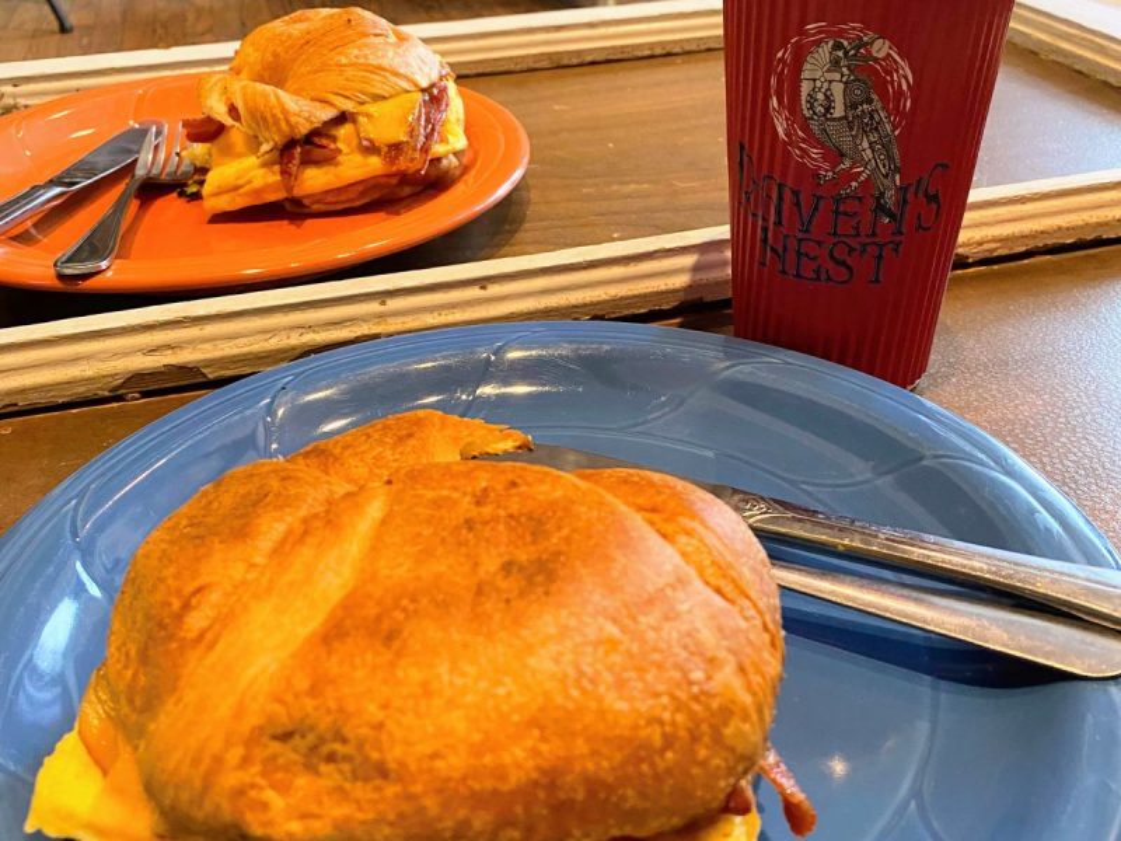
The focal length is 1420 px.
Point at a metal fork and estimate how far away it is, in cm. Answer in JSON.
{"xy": [114, 217], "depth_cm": 65.7}
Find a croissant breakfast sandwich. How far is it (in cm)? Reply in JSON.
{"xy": [327, 115], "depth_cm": 68.9}
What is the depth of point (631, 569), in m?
0.41
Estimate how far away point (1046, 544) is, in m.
0.48
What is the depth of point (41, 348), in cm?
57.9
